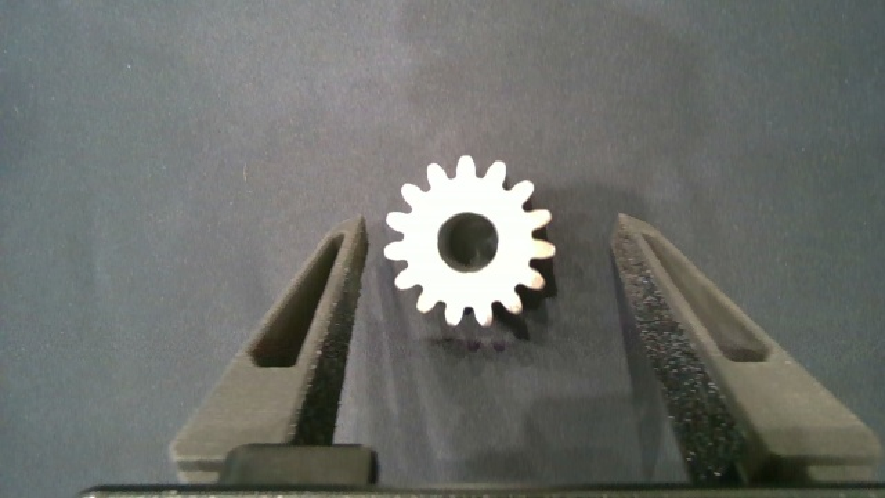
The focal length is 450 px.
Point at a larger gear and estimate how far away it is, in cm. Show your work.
Position in the image: (465, 274)
Opposite edges: (469, 157), (469, 307)
Size in the image = 307 - 157 = 150 px
Actual size ~ 3.6 cm
Distance = focal length * actual size / size in the image = 450 * 3.6 / 150 = 10.8 cm
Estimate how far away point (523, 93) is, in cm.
13.2
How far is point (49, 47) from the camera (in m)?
0.152
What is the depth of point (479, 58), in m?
0.134
